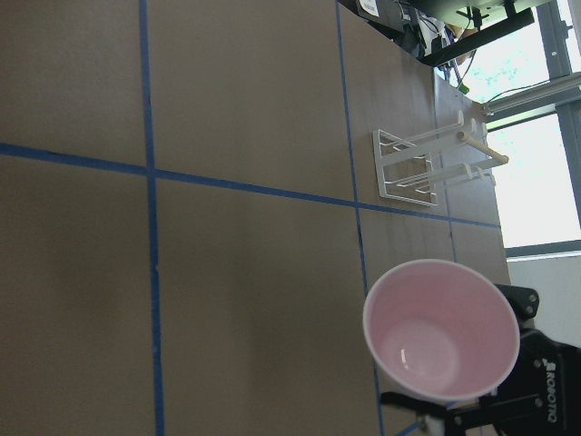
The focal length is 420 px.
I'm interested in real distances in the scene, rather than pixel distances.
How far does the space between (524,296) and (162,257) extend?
34.9cm

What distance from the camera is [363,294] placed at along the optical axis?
2.349ft

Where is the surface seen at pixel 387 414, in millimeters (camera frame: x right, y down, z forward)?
(161, 325, 707)

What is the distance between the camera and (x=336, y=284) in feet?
2.186

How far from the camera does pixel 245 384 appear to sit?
0.505m

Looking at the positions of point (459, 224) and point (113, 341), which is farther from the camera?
point (459, 224)

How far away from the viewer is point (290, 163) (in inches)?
24.96

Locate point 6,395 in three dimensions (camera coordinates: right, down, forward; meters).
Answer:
(-0.226, 0.139, 0.333)

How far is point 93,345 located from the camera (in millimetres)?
386

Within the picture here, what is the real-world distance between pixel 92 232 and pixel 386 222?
1.816 ft

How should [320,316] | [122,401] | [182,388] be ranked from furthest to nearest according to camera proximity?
[320,316] > [182,388] > [122,401]

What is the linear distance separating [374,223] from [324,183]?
15.1 centimetres

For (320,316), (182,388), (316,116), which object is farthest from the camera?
(316,116)

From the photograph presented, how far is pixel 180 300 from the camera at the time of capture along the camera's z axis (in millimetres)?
460

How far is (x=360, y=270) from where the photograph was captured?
0.724 m

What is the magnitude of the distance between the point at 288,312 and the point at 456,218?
66.6cm

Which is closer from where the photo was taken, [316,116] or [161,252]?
[161,252]

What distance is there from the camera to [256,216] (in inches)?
22.19

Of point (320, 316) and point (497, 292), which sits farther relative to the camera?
point (320, 316)

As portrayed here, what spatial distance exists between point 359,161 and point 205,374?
475mm

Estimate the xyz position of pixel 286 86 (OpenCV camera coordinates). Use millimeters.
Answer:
(-7, -208, 657)

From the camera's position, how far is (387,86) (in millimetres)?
913

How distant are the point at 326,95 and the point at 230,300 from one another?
1.336 ft
